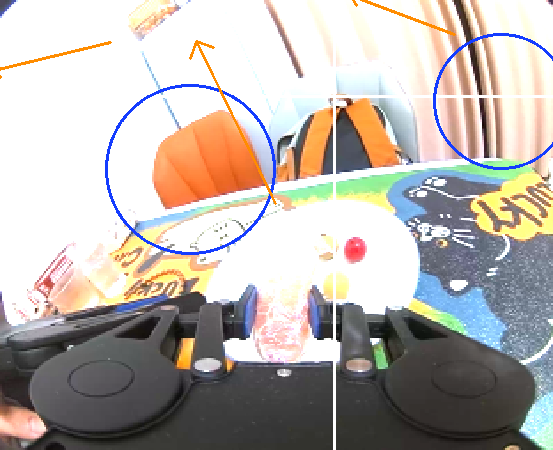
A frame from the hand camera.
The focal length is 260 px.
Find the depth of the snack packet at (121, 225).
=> I'd estimate 612 mm.
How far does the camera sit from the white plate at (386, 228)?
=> 242 mm from the camera.
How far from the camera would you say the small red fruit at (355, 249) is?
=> The camera is 251 mm from the small red fruit at (355, 249).
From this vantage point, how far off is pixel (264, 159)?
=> 1112 mm from the camera.
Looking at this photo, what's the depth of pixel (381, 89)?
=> About 612 mm from the camera.
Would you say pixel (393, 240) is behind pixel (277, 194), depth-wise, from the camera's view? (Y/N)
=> N
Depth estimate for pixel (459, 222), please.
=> Roughly 248 mm from the viewpoint.
